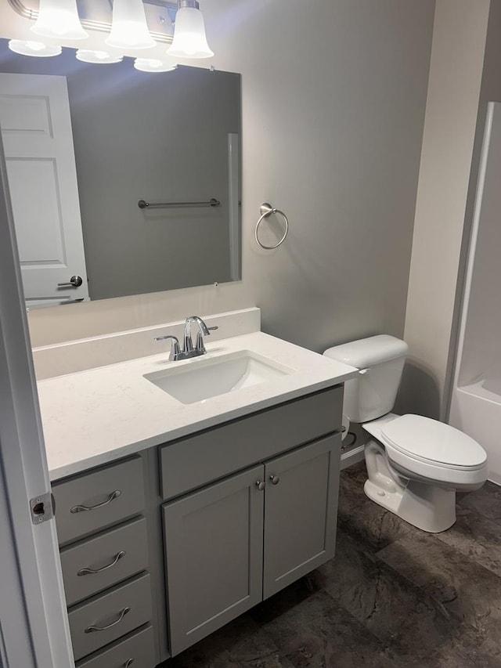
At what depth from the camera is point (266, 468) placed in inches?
62.7

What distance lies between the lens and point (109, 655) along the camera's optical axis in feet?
4.51

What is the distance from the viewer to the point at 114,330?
179 centimetres

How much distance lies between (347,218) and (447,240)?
0.57m

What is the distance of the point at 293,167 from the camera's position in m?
2.10

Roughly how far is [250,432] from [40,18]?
1275 mm

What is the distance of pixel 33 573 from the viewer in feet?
2.67

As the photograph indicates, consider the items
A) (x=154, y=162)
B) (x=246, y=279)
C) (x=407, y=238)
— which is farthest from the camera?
(x=407, y=238)

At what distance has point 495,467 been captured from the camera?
2635 millimetres

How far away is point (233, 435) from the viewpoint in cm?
148

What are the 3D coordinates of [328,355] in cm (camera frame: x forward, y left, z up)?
(233, -35, -10)

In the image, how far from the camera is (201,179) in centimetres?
187

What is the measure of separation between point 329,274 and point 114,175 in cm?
109

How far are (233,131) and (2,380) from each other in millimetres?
1449

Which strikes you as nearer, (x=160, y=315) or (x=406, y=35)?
(x=160, y=315)

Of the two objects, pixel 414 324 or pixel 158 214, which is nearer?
pixel 158 214

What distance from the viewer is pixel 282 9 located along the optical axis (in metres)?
1.91

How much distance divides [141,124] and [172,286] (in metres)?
0.54

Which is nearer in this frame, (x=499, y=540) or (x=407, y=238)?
(x=499, y=540)

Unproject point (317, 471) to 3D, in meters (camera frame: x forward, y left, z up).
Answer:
(1.76, -0.23, -0.46)

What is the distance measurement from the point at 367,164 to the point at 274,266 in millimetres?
686

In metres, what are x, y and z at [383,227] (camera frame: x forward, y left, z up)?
(2.55, -0.65, 0.52)

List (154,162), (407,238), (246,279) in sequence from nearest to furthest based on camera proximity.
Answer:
(154,162)
(246,279)
(407,238)
